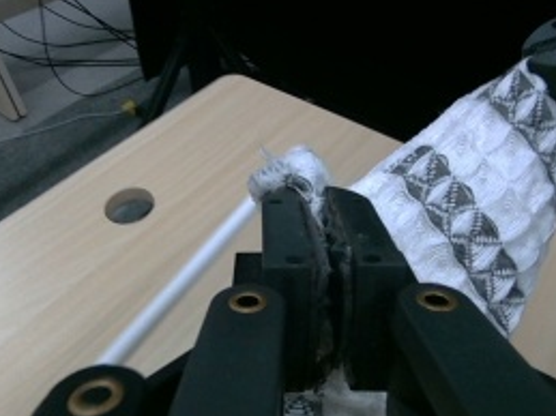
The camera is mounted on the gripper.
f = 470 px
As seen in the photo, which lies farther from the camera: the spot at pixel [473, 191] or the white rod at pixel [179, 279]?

the white rod at pixel [179, 279]

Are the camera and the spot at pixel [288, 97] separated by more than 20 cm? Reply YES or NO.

YES

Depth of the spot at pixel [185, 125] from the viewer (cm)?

about 55.0 cm

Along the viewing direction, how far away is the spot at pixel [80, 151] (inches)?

about 58.2 in

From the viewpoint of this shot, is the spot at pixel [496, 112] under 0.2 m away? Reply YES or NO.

YES

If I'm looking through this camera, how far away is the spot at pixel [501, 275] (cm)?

about 11.0 cm

